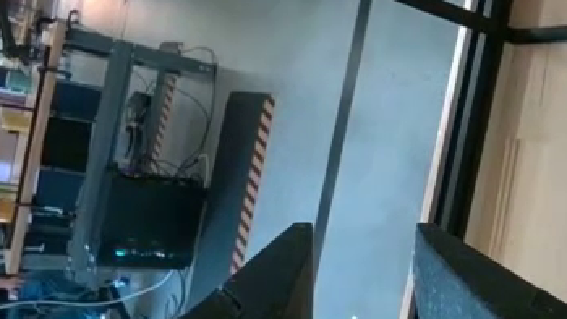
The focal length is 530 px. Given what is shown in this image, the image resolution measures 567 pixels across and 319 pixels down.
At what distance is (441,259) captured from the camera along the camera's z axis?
8.5 cm

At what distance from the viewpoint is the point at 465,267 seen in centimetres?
8.1

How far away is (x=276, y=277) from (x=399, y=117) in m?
1.69

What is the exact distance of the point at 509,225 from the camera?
337 mm

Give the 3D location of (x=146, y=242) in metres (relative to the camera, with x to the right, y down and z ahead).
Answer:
(-0.728, 0.443, 2.881)

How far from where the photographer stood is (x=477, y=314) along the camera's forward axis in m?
0.07

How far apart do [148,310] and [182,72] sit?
4.975 feet

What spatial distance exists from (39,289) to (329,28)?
2.38m

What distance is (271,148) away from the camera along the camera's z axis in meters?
2.42

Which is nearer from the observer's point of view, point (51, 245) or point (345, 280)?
point (345, 280)

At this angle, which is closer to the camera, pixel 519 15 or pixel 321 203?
pixel 519 15

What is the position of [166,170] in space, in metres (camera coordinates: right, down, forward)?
(-0.681, 0.066, 3.137)

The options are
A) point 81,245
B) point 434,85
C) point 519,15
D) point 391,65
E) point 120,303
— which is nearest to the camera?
point 519,15

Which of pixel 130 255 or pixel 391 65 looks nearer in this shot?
pixel 391 65

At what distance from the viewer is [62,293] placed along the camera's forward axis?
3306mm

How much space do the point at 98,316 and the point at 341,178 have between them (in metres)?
2.39

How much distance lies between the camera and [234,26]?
117.95 inches

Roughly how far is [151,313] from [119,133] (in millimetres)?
1160

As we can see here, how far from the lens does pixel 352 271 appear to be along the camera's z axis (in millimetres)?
1807

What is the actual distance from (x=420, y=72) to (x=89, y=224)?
6.413ft

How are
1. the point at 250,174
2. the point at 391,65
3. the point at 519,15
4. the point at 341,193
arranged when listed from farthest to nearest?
the point at 250,174
the point at 341,193
the point at 391,65
the point at 519,15

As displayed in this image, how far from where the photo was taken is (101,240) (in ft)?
9.11

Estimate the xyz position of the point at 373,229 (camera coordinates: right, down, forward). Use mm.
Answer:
(303, 233, 1745)
